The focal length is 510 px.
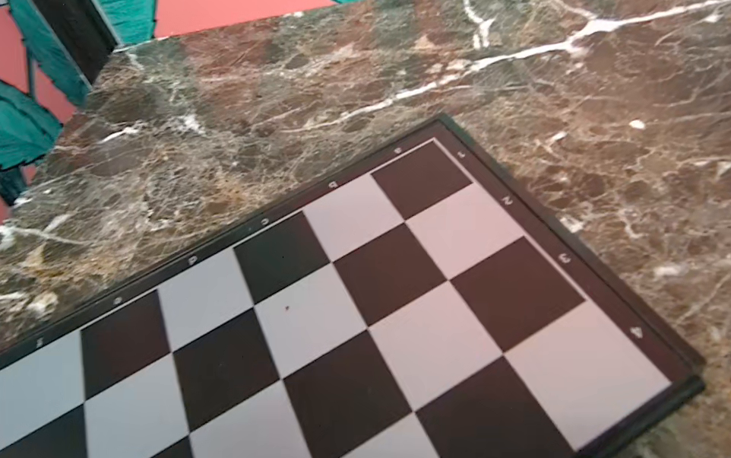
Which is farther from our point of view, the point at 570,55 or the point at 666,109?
the point at 570,55

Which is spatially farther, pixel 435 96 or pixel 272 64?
pixel 272 64

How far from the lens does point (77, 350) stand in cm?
19.4

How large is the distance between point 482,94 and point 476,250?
0.426 feet

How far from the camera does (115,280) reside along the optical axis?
25.6cm

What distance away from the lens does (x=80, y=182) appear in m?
0.316

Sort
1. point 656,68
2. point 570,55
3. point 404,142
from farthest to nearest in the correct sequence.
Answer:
point 570,55
point 656,68
point 404,142

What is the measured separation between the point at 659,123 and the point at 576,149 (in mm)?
41

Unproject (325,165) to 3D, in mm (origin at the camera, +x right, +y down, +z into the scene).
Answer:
(-21, -32, 273)

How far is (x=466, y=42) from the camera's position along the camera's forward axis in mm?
317

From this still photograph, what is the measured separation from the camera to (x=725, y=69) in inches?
9.76

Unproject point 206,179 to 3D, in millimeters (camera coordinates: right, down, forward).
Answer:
(-88, -26, 289)

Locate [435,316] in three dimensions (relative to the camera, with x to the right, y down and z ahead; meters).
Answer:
(0.023, 0.027, 0.167)

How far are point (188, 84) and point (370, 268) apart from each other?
0.785ft

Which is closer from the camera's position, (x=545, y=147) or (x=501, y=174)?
(x=501, y=174)

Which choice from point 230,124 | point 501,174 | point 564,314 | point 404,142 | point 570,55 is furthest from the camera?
point 230,124

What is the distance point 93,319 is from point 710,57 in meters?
0.311

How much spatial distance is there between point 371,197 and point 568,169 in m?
0.095

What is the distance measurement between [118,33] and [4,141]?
0.443ft

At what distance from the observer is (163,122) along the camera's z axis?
33.6 centimetres

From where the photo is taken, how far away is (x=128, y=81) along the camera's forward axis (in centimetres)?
38.3

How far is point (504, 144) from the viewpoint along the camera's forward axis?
25.1 cm

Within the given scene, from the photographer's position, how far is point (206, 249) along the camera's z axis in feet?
0.694
